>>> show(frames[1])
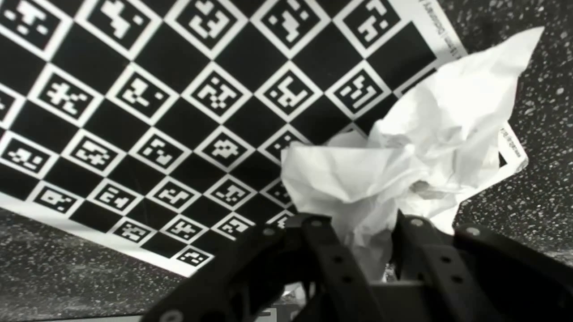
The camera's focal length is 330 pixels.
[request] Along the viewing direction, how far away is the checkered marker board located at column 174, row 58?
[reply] Roughly 12.2 centimetres.
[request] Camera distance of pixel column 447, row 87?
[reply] Roughly 12.1 centimetres.
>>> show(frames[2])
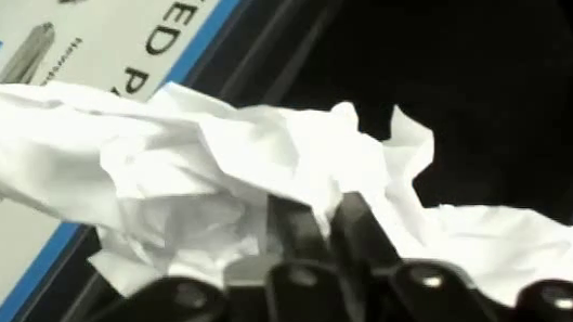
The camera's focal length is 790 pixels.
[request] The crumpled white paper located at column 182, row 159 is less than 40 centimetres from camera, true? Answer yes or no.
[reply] Yes.
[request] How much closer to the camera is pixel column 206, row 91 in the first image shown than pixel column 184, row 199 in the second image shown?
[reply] 4.5 centimetres.
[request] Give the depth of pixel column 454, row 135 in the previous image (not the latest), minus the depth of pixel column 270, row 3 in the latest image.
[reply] -19.2 centimetres.
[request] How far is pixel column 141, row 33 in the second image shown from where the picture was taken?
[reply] Roughly 35.4 centimetres.
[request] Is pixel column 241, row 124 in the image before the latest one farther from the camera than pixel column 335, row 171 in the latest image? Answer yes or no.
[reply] No.
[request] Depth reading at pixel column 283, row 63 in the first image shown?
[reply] Roughly 12.6 centimetres.
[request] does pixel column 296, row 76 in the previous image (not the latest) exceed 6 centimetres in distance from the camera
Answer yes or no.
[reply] Yes.
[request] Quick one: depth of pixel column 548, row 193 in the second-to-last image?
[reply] Roughly 19.2 centimetres.
